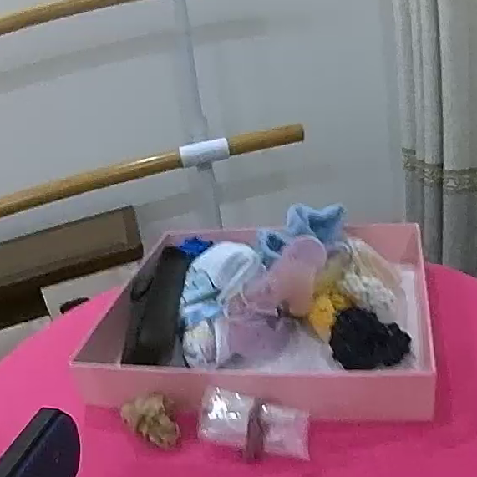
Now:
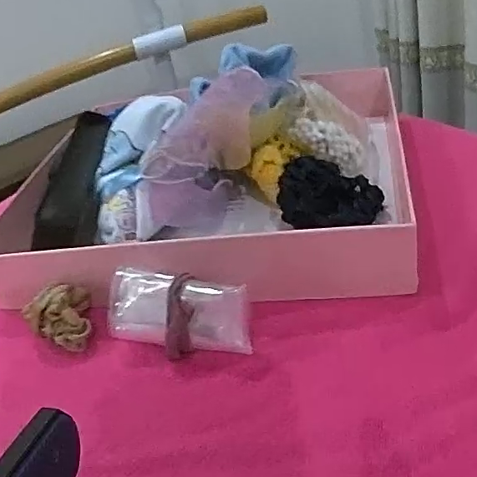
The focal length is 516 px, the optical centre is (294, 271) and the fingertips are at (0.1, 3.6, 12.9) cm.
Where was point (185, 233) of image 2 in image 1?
[255, 362]
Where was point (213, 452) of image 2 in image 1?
out of view
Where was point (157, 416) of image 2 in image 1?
out of view
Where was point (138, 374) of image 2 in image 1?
[218, 470]
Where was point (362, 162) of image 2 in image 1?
[394, 309]
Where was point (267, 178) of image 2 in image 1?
[321, 322]
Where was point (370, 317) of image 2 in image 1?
[396, 436]
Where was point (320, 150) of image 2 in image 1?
[362, 300]
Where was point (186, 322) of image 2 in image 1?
[262, 436]
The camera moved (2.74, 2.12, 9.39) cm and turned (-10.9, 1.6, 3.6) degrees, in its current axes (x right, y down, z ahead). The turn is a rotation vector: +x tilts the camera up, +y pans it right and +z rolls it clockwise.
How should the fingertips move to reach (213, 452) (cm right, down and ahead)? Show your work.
In image 1: out of view, so can't triangulate
Estimated depth ≈ 22.1 cm
Right of the camera ≈ -3.7 cm
Down from the camera ≈ 8.2 cm
Offset = (right, down, depth) - fingertips = (-3.7, 8.2, 22.1) - (0.1, 3.6, 12.9) = (-3.8, 4.6, 9.2) cm
Is that point where the fingertips would close? no
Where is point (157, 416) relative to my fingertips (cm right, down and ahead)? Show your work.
In image 1: out of view, so can't triangulate
Estimated depth ≈ 24.0 cm
Right of the camera ≈ -6.7 cm
Down from the camera ≈ 7.1 cm
Offset = (right, down, depth) - fingertips = (-6.7, 7.1, 24.0) - (0.1, 3.6, 12.9) = (-6.8, 3.5, 11.1) cm
Is that point where the fingertips would close? no
